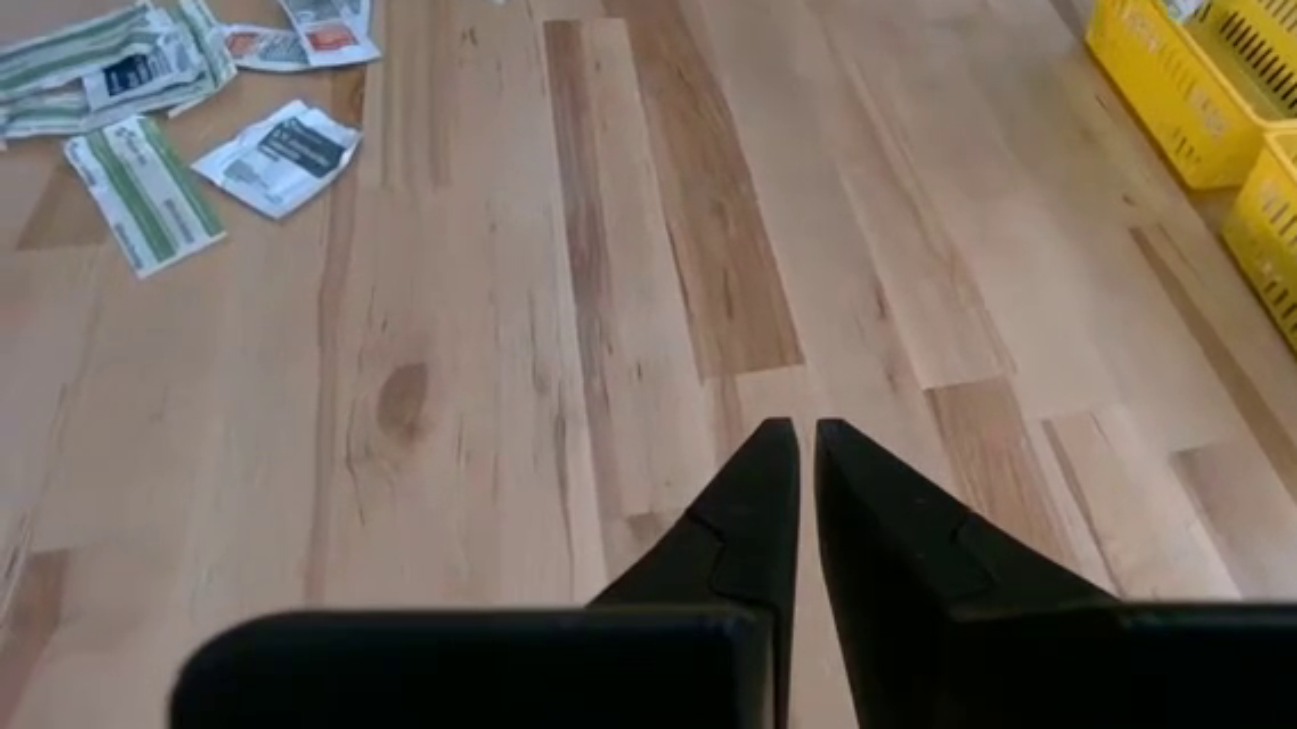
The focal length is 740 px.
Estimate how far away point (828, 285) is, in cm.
32.0
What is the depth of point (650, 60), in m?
0.390
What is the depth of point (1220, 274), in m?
0.348
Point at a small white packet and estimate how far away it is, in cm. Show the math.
Location: (290, 151)
Opposite edges: (231, 195), (339, 123)
Span in pixels = sqrt((339 - 231)^2 + (195 - 123)^2) = 130 px
True span: about 5.6 cm
Distance from the camera = focal length * true span / span in pixels = 740 * 5.6 / 130 = 31.9 cm
